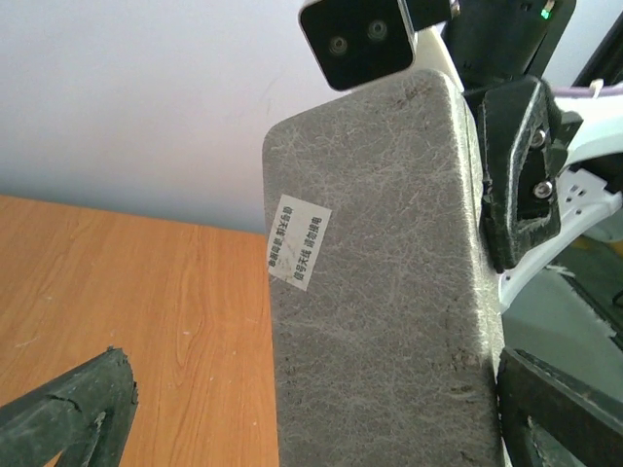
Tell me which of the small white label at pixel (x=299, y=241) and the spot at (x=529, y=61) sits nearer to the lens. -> The small white label at pixel (x=299, y=241)
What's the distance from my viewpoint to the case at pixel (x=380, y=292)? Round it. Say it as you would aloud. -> Ten centimetres
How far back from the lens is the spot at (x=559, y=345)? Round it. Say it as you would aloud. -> Seventy-one centimetres
